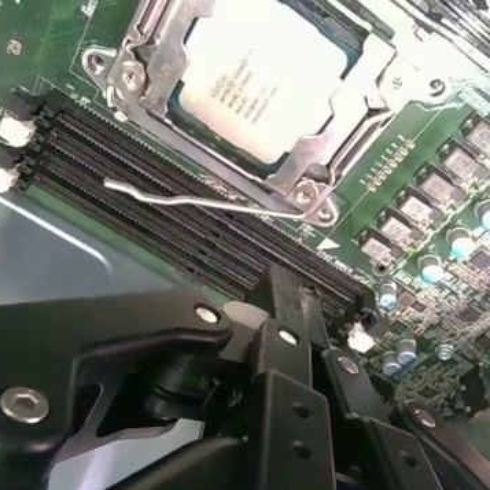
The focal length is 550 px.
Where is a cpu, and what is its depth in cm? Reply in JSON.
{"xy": [257, 80], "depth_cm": 16.9}
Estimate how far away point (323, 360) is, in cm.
12.5
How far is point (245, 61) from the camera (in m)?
0.166
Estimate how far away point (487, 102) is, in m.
0.171
